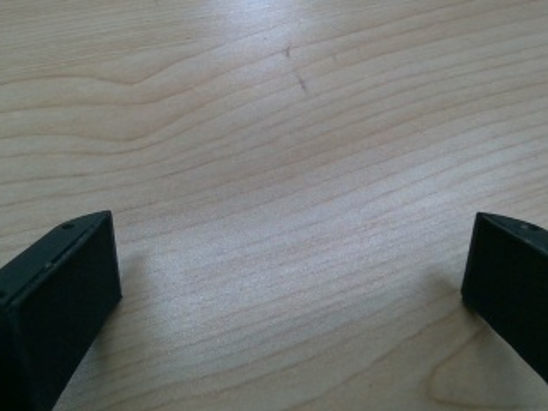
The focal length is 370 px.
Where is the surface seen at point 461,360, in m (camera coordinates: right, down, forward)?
(0.046, 0.038, 0.094)

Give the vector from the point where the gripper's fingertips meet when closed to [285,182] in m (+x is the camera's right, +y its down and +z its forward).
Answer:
(-0.001, -0.015, 0.001)

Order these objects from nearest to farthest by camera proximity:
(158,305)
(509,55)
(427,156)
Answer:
(158,305)
(427,156)
(509,55)

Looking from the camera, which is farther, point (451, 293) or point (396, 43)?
point (396, 43)

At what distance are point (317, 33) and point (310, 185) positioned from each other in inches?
2.69

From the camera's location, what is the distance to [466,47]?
14.5cm

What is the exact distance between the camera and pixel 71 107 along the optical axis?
0.124 metres

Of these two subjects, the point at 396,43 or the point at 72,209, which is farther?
the point at 396,43

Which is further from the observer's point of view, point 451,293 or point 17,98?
point 17,98

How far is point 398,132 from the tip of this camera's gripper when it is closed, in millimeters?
50

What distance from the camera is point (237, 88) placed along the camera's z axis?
131 millimetres

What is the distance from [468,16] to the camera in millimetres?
153

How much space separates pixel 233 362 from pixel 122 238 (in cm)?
4.6

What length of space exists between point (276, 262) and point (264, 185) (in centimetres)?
2.5

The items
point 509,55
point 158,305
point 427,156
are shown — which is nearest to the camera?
point 158,305

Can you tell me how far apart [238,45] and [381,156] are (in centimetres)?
6.9

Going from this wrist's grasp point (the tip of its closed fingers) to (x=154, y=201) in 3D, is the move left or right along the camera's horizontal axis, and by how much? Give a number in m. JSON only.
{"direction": "left", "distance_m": 0.040}

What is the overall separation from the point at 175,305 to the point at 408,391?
0.061 m

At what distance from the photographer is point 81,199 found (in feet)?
0.356

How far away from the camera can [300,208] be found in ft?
0.364

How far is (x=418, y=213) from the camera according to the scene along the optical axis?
11.2 centimetres

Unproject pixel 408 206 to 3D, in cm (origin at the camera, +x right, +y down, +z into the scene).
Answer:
(4.0, 0.0, 11.3)

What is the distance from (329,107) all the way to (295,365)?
0.273 ft

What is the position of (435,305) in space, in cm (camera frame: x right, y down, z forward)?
(4.3, 2.6, 10.0)

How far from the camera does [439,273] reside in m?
0.104

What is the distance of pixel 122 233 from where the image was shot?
105 mm

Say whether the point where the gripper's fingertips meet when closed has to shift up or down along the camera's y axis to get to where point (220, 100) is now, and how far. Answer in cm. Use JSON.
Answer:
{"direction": "up", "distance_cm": 4.4}
